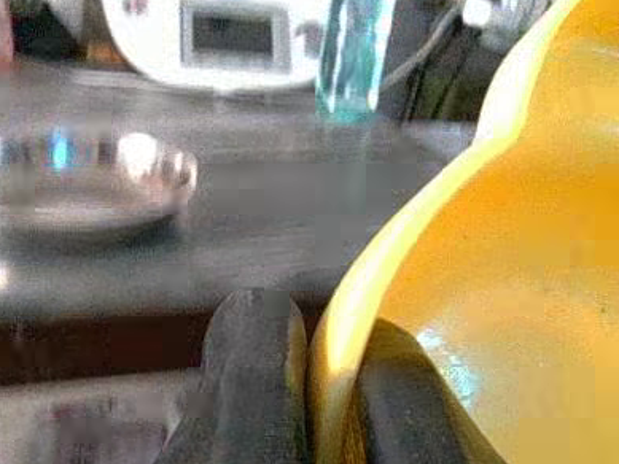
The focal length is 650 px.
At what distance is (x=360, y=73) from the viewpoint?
0.699 metres

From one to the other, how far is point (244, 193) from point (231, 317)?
16.42 inches

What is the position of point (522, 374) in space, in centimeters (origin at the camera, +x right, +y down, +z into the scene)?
(4.4, 3.0, 13.6)

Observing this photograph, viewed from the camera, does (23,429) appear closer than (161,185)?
No

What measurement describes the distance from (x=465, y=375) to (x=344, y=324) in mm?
65

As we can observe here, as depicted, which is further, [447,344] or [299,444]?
[447,344]

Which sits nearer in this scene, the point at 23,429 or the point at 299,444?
the point at 299,444

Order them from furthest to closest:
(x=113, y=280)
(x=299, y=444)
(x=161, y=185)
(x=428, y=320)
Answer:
(x=161, y=185), (x=113, y=280), (x=428, y=320), (x=299, y=444)

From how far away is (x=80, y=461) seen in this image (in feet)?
2.674

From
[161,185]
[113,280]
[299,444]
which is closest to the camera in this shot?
[299,444]

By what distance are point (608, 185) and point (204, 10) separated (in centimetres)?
67.5

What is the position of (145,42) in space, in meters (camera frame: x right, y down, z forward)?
(-0.181, -0.207, 0.713)

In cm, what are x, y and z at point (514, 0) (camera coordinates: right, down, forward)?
(26.4, -29.8, 88.2)

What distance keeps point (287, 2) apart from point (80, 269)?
0.510 metres

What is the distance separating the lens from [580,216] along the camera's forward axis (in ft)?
0.454

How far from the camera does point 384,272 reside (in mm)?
78

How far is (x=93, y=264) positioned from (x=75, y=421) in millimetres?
595

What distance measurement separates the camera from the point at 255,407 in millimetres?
65

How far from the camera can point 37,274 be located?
1.161 ft

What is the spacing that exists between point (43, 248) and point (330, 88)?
41.4 centimetres

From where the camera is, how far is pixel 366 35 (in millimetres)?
685

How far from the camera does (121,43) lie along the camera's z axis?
2.317 feet

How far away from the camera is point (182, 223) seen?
0.433 m
